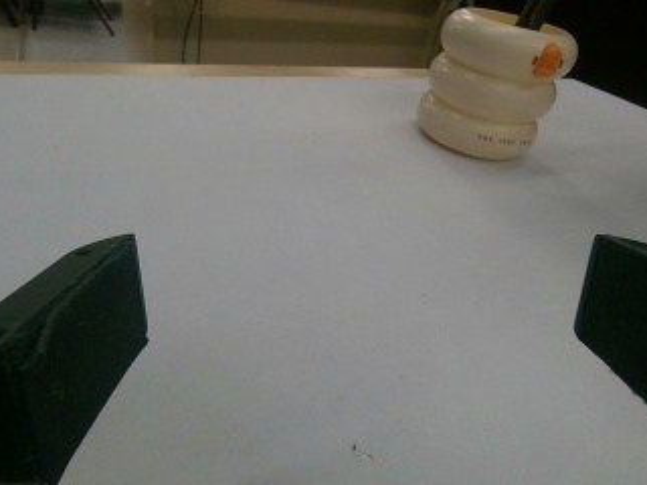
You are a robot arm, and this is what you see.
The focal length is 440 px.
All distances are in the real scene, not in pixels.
[request] What distance separates pixel 530,83 from pixel 205,376?
[reply] 304 mm
[request] What distance separates pixel 354,112 from pixel 13,144?
[reply] 268 mm
[request] What distance separates pixel 73,382 from pixel 314,382?
[reply] 111 mm
[request] If you measured from the camera, would pixel 530,83 or pixel 205,376 be closer?
[reply] Pixel 205,376
[request] Relative to the camera, is pixel 354,112 farther off than pixel 73,382? Write 1 for yes and 0 for no.
[reply] 1
[request] Which is at a greater distance from the camera, pixel 13,144 or pixel 314,382?
[reply] Pixel 13,144
[request] What is the distance between the camera and pixel 199,207?
[reply] 242 mm
